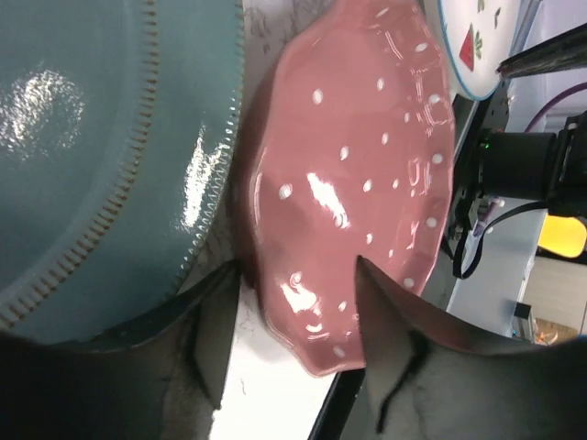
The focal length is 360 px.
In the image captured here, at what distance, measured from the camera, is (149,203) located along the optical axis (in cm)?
11.4

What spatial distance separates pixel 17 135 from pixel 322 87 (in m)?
0.118

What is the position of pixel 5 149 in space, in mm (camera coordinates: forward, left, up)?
(90, 74, 18)

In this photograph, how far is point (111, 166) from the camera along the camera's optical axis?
0.109m

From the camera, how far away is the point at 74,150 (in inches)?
3.99

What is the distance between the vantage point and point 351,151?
0.621ft

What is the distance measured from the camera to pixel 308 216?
0.570ft

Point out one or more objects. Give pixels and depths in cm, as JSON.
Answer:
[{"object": "pink plate", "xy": [358, 183], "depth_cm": 19.8}]

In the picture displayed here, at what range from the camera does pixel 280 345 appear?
0.185 meters

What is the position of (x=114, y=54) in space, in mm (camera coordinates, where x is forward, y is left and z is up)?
(105, 55, 49)

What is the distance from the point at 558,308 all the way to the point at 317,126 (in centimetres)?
391.3

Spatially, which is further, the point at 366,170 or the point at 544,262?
the point at 544,262

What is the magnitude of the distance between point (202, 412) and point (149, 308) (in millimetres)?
37

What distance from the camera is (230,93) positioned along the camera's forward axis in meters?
0.123

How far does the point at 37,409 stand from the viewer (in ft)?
0.127

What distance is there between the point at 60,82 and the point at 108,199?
3.4cm

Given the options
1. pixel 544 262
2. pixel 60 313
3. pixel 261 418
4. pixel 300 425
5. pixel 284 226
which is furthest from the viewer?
pixel 544 262

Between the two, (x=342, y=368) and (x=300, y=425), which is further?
(x=300, y=425)
